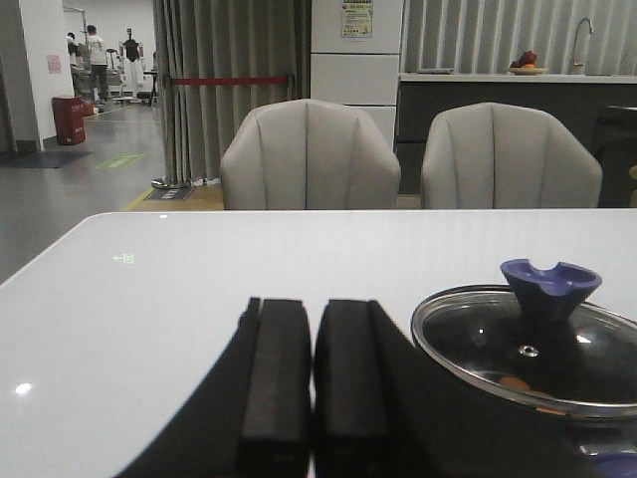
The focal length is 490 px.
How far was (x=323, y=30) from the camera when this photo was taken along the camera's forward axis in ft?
9.60

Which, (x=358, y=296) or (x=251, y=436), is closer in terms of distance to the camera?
(x=251, y=436)

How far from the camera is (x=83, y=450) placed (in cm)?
35.0

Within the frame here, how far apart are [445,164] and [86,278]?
93.3 cm

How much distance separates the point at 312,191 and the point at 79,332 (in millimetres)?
919

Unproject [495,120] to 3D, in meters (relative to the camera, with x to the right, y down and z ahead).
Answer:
(0.492, -0.268, 1.374)

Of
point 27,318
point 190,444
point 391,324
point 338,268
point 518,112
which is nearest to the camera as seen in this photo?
point 190,444

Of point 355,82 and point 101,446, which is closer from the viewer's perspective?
point 101,446

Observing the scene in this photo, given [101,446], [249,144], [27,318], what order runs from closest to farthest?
[101,446] < [27,318] < [249,144]

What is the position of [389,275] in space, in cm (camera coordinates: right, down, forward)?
(9.3, 7.8, 64.8)

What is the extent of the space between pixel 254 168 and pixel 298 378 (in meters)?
1.22

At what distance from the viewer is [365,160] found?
129.9 cm

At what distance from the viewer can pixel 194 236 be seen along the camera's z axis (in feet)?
2.54

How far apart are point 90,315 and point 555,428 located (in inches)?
18.09

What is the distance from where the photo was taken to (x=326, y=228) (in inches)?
32.51

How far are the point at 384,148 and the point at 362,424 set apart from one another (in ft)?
4.09

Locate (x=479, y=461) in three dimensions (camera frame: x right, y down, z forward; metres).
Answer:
(0.020, 0.030, 0.061)

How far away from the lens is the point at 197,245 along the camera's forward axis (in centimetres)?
73.7

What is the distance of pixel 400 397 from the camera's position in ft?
0.24

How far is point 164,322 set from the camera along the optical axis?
0.52 meters

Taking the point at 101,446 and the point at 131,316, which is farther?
the point at 131,316

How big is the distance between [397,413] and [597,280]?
0.952 feet

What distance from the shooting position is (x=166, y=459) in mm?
61
